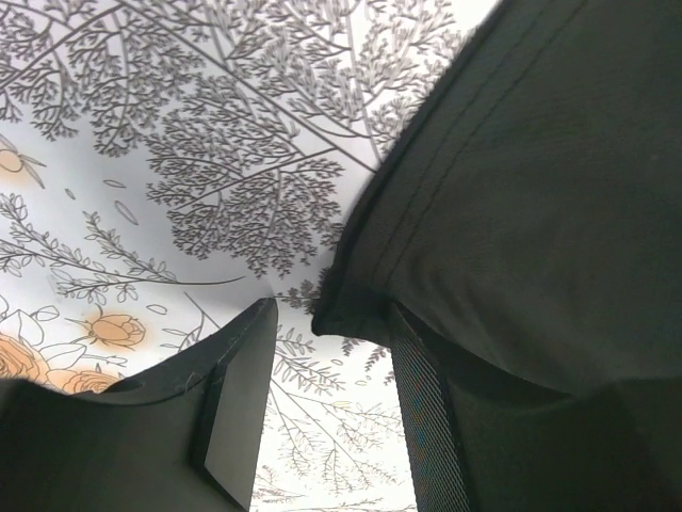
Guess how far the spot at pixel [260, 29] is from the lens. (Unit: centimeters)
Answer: 10.1 centimeters
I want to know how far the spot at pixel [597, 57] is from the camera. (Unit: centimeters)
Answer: 10.7 centimeters
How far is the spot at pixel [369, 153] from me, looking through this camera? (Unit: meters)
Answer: 0.120 meters
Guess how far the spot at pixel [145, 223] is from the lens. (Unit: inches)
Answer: 5.1 inches
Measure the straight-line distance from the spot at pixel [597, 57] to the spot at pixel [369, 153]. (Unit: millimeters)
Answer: 63 millimeters
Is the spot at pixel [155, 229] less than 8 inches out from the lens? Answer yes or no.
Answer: yes
